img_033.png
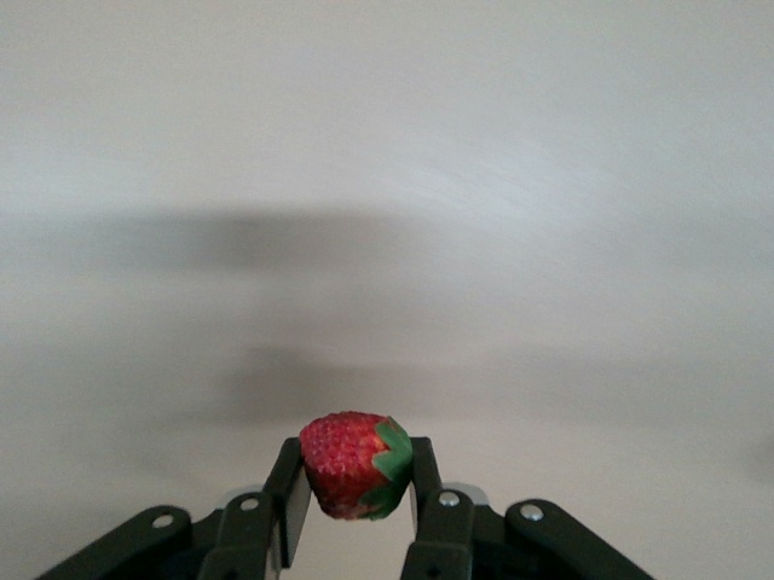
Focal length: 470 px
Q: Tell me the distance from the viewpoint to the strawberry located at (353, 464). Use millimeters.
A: 135 millimeters from the camera.
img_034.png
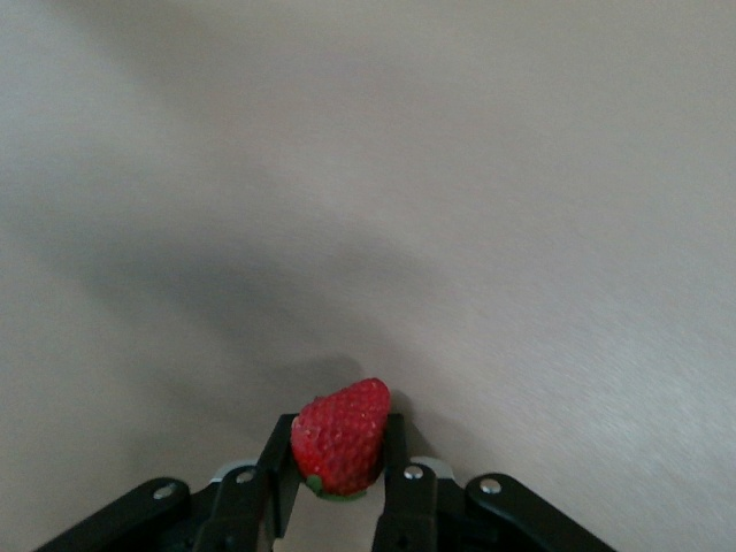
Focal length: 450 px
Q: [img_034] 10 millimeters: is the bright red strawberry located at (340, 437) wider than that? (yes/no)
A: yes
